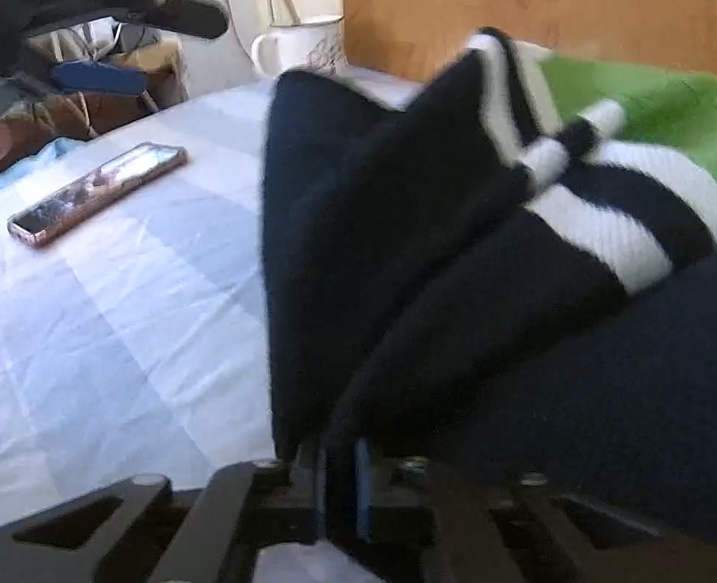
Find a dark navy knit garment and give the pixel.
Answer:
[605, 346]

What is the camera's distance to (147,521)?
0.244 ft

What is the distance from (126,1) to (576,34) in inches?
16.10

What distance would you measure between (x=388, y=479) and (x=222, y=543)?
0.039 metres

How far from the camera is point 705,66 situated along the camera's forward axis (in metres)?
0.352

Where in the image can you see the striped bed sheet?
[114,309]

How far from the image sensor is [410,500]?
8.8 centimetres

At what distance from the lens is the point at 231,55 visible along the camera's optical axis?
0.784 m

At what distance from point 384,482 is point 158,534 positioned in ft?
0.134

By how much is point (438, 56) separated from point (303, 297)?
52.6 cm

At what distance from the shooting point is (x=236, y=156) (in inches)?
17.57

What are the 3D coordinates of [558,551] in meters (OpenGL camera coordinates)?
(0.027, -0.035, -0.065)

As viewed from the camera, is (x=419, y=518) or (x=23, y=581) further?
(x=419, y=518)

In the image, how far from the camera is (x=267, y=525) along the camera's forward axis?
0.085 meters

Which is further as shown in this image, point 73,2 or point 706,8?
point 706,8

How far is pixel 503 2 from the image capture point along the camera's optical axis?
1.559 feet

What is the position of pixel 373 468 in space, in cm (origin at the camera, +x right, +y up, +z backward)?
(0.3, -3.3, -10.1)

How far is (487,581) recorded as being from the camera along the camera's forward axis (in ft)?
0.191

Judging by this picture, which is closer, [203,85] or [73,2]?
[73,2]
